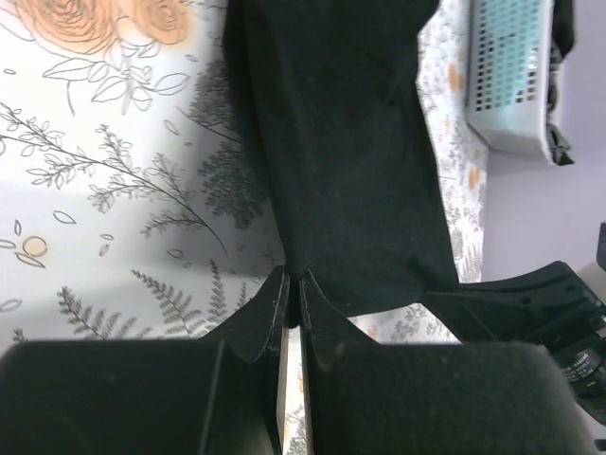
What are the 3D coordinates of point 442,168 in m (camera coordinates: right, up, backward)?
(0.195, 0.083, -0.492)

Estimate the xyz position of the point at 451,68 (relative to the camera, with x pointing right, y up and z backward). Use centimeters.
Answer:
(21.3, 22.2, -50.5)

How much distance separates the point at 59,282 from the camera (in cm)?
13.9

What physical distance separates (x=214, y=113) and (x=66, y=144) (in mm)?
75

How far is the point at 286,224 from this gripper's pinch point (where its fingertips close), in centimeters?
5.3

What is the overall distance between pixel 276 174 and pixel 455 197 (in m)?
0.427

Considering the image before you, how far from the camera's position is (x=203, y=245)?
191 millimetres

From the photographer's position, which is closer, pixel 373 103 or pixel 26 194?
pixel 26 194

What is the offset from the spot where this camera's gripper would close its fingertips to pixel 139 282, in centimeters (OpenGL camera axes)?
(-6.8, -0.5, -1.5)

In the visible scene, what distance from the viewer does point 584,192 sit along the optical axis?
64.7 cm

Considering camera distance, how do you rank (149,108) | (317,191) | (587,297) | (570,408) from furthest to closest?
(587,297)
(317,191)
(149,108)
(570,408)

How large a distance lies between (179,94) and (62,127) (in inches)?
2.22

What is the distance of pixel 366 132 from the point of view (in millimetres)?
288

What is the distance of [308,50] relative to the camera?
0.238 m

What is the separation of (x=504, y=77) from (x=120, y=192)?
0.550 meters

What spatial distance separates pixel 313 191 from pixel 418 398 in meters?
0.202

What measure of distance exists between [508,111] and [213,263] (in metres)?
0.498

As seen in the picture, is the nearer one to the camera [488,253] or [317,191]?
[317,191]

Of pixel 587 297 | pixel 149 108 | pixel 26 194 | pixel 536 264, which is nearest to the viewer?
pixel 26 194

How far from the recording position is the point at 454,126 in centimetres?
52.6

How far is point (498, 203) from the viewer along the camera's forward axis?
2.372 ft

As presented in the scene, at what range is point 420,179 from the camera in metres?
0.336

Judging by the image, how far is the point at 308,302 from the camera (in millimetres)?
109

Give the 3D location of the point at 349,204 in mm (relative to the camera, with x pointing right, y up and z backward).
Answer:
(38, 19, -262)

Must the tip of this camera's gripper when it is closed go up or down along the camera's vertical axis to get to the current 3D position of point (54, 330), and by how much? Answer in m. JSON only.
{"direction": "down", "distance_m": 0.019}

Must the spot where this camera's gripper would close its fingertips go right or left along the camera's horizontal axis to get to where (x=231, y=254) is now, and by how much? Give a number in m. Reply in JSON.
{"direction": "left", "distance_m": 0.034}

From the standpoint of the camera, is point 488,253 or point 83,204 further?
point 488,253
